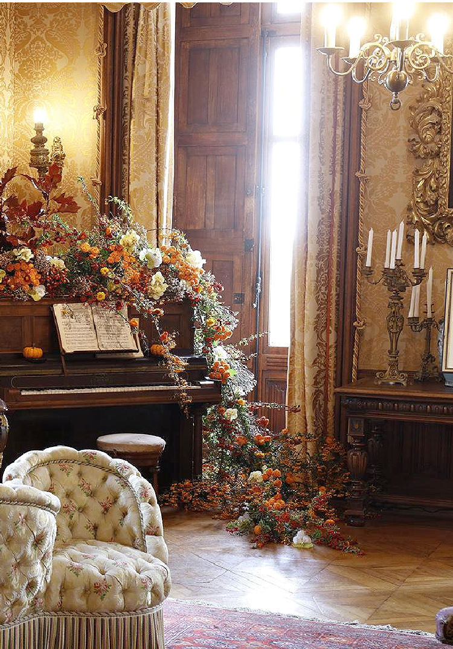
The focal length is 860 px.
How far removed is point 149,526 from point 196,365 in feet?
7.12

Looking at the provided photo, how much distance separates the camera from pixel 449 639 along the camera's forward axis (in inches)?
98.8

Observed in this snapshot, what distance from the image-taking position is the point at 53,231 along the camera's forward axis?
555cm

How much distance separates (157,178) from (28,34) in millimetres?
1523

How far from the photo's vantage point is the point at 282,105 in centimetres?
685

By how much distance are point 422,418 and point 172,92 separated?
9.94ft

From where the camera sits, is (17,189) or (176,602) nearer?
(176,602)

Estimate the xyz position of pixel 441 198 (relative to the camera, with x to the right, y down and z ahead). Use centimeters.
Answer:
(131, -77, 523)

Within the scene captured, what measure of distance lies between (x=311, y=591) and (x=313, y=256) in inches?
94.0

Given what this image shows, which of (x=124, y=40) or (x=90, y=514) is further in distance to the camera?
(x=124, y=40)

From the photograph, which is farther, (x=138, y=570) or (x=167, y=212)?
(x=167, y=212)

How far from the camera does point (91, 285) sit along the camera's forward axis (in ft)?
16.7

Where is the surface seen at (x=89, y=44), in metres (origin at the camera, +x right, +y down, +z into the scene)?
(-1.01, -2.07, 6.32)

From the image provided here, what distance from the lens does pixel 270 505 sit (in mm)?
4668

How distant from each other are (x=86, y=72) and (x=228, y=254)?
1741 mm

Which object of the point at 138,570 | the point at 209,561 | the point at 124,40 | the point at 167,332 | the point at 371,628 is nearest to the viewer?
the point at 138,570

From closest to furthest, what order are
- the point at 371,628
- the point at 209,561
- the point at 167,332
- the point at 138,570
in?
the point at 138,570, the point at 371,628, the point at 209,561, the point at 167,332

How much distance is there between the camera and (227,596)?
369 centimetres

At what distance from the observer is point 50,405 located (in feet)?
15.2

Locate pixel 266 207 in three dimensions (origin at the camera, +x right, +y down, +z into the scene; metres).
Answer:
(0.32, -0.93, 6.83)

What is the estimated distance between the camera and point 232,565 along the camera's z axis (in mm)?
4148

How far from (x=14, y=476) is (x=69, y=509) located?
286 mm

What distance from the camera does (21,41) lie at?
6.46 metres
